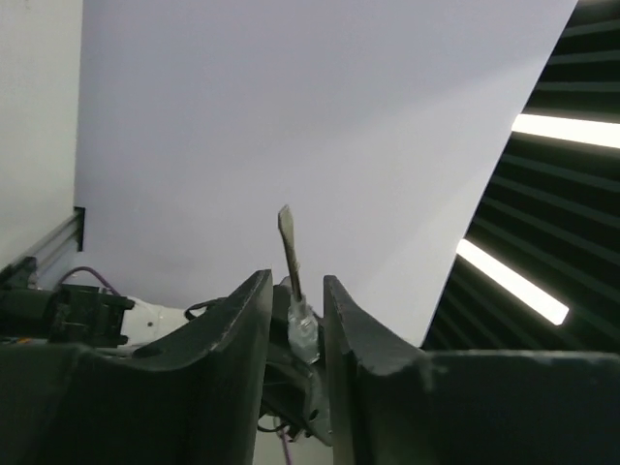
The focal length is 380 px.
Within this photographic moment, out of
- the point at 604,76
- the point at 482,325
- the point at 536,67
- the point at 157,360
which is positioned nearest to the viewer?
the point at 157,360

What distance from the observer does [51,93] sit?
539mm

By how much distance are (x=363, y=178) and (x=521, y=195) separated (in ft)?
6.591

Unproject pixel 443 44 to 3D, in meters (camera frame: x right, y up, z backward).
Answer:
(0.271, 0.387, -0.757)

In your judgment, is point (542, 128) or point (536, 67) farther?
point (542, 128)

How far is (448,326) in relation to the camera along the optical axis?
9.789 feet

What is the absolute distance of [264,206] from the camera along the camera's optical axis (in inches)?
32.13

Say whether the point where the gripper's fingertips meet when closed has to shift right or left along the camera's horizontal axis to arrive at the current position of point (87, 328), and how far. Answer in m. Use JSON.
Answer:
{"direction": "left", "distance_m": 0.266}

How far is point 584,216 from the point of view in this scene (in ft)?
6.590

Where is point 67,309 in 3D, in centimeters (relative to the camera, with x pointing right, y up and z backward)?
(-30.0, -9.1, -47.1)

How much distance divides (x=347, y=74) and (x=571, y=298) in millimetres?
1993

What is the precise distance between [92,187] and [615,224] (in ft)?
7.368

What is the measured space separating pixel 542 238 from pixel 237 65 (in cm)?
218.8

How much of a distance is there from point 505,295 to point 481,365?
9.086ft

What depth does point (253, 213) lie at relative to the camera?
2.679ft

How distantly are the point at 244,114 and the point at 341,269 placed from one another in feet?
1.362

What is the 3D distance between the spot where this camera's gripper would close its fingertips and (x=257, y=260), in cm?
72.0

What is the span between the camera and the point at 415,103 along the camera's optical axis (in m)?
0.792

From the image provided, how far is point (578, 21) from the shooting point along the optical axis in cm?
210.2

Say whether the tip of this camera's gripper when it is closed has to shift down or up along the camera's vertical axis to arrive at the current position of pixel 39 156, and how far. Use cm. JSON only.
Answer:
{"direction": "up", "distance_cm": 13.0}

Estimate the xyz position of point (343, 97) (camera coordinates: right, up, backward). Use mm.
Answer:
(71, 280, -762)

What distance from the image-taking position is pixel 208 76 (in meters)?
0.705

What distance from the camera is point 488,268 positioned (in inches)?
102.19

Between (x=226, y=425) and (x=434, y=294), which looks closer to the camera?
(x=226, y=425)

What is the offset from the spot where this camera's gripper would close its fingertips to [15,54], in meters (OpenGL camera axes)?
(-0.333, 0.228, -0.286)

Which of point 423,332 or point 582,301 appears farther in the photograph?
point 582,301

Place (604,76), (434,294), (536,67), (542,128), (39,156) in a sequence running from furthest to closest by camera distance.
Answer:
(542,128)
(604,76)
(434,294)
(536,67)
(39,156)
